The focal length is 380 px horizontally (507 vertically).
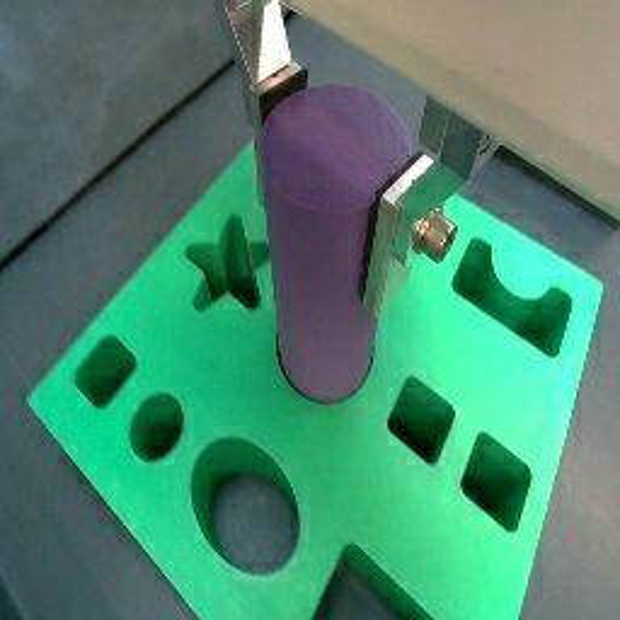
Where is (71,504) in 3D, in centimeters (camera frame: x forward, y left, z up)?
(21.4, 13.2, -8.2)

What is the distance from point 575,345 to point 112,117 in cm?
35.6

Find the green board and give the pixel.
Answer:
[364,461]

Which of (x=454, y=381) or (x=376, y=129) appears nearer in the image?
(x=376, y=129)

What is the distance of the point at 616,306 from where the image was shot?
26.7cm

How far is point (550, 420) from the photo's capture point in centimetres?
18.3

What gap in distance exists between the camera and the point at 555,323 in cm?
21.9

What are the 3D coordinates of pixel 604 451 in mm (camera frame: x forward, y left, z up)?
(225, -181, -63)

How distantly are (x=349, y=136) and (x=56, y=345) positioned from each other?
0.235 m

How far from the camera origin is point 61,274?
0.281 meters

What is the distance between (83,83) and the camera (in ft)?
0.996

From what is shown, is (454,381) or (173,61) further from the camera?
(173,61)

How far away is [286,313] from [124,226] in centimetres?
20.8

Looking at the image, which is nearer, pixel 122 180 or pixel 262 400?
pixel 262 400

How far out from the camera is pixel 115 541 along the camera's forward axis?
205mm

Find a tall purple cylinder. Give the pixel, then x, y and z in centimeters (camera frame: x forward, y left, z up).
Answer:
(330,243), at (11.6, -0.8, 1.6)

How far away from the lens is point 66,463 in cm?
22.3

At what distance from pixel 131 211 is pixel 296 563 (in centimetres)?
24.4

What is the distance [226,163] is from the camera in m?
0.327
